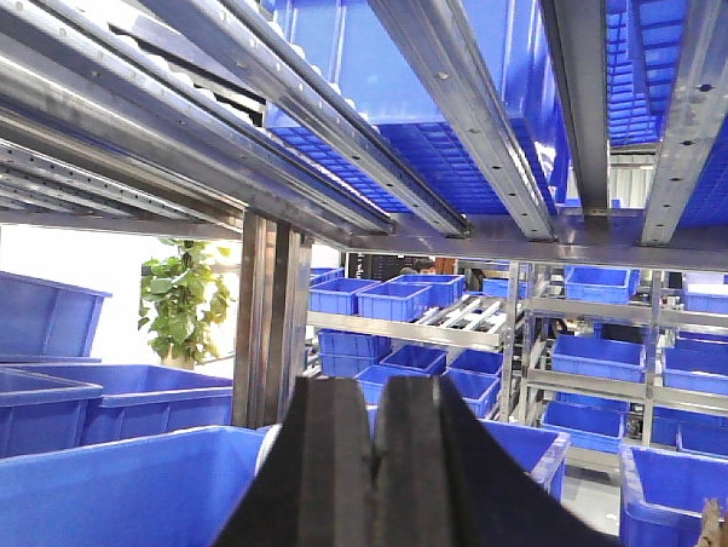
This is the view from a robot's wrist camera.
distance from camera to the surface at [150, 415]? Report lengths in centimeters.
93.2 cm
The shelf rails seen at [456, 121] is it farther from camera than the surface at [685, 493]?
no
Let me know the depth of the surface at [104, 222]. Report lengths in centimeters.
134.0 cm
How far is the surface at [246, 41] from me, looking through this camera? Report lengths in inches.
16.5 in
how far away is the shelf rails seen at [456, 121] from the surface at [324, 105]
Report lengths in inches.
4.7 in
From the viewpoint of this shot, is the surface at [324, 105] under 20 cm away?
no
